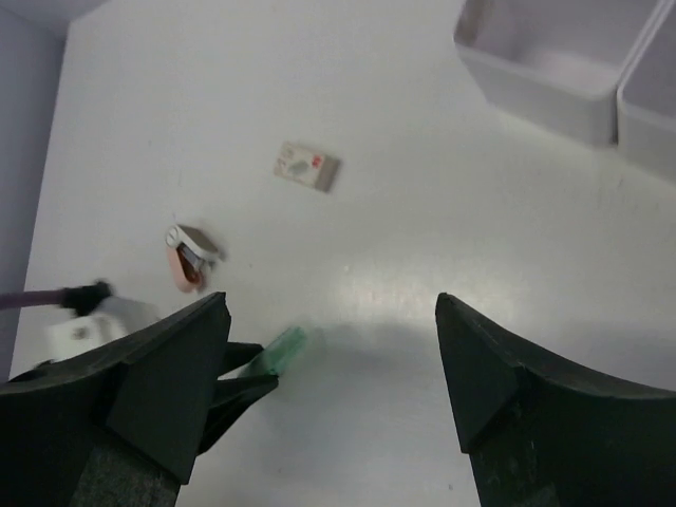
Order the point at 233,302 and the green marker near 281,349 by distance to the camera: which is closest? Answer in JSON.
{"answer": "green marker near 281,349"}
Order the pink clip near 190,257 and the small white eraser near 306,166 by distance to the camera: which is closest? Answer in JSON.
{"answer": "small white eraser"}
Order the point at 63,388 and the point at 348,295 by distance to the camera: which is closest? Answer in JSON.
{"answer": "point at 63,388"}
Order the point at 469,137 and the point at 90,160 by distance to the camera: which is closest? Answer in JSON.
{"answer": "point at 469,137"}
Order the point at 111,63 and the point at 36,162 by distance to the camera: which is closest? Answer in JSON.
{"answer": "point at 111,63"}
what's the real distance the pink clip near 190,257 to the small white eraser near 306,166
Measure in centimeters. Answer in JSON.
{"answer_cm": 15.6}
